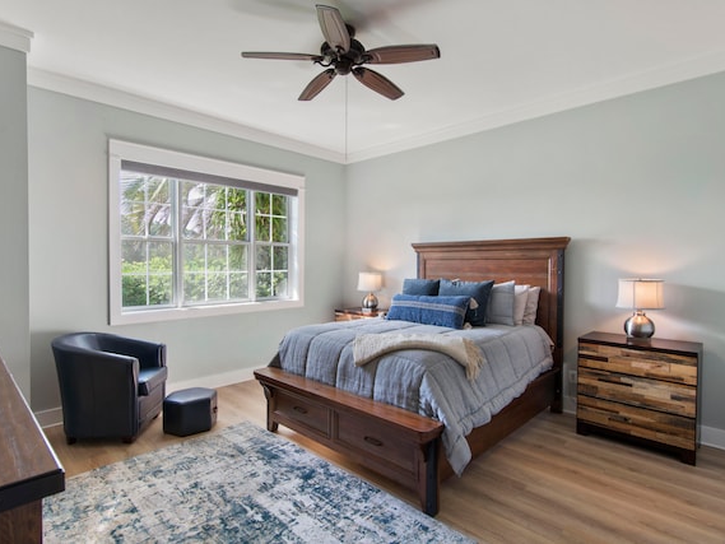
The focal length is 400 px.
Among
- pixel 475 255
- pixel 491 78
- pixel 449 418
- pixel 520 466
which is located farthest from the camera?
pixel 475 255

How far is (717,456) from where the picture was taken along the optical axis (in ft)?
9.07

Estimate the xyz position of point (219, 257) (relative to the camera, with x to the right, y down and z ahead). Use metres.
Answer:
(-1.53, -0.15, 4.32)

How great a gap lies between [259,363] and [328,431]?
7.18 ft

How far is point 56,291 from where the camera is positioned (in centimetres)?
319

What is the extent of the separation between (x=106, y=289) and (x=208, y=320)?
3.20 feet

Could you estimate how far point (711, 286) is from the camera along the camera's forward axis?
290 centimetres

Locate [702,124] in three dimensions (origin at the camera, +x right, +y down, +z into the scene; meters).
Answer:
(2.46, -1.07, 2.94)

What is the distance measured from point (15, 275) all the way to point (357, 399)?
2347mm

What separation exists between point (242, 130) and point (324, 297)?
223 centimetres

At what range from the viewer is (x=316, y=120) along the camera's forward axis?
4.13 meters

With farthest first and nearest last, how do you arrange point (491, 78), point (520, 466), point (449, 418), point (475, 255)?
1. point (475, 255)
2. point (491, 78)
3. point (520, 466)
4. point (449, 418)

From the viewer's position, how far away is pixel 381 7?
91.1 inches

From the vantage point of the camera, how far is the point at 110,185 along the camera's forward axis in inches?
136

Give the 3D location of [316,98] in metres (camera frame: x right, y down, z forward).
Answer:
(-0.41, -1.53, 3.58)

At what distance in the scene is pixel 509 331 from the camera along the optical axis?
10.3 ft

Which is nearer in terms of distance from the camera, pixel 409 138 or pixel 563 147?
pixel 563 147

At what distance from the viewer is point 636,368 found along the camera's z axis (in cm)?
283

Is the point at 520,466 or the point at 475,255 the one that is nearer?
the point at 520,466

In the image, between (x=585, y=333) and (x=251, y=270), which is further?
(x=251, y=270)

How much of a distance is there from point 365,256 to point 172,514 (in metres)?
3.64

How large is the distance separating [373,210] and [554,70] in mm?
2582

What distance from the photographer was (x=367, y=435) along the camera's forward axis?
239 centimetres
